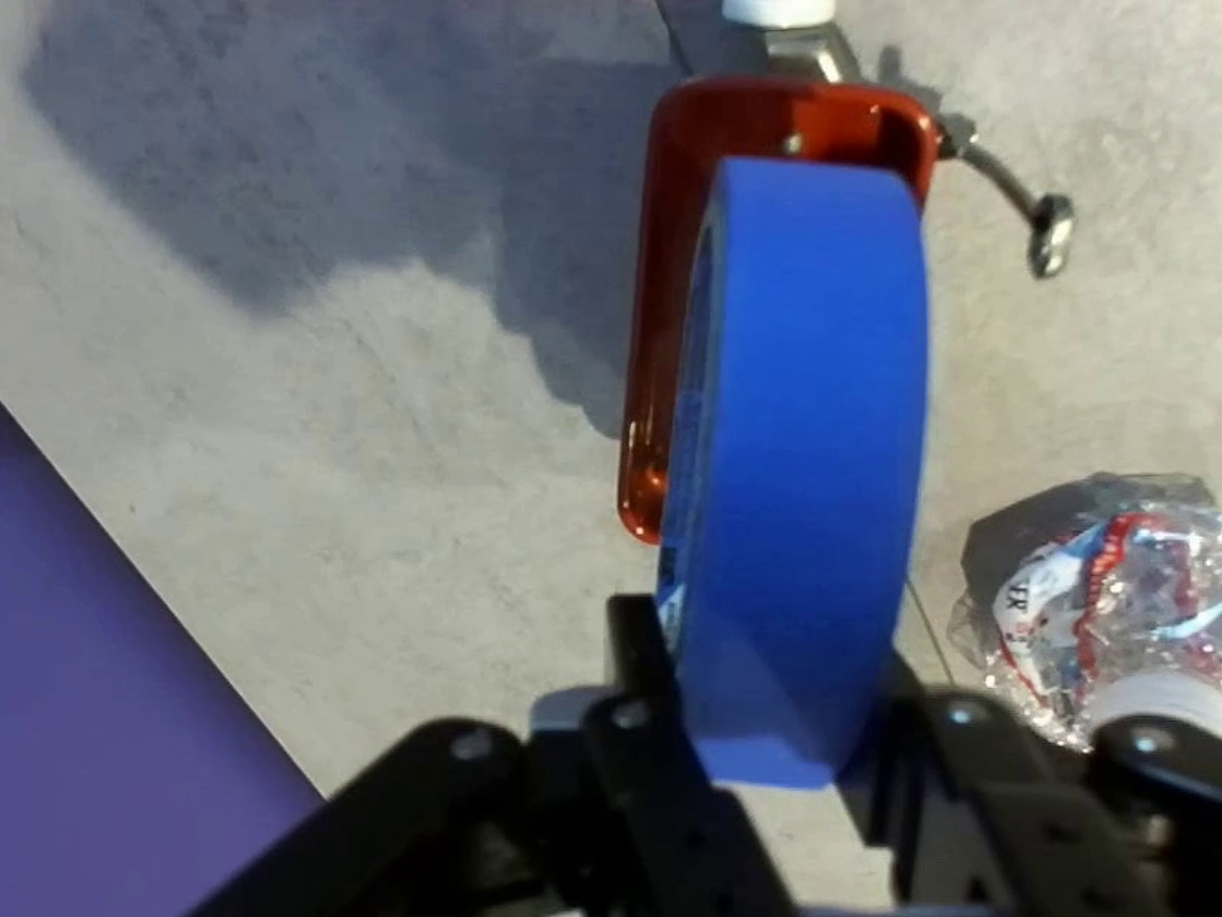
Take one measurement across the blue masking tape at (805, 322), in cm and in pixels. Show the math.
Physical size ~ 8.3 cm
Edge pixels: (760, 782), (827, 165)
Size in the image = sqrt((827 - 760)**2 + (782 - 165)**2) = 621 px
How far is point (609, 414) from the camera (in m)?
0.28
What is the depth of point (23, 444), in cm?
33.5
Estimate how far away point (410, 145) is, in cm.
25.1
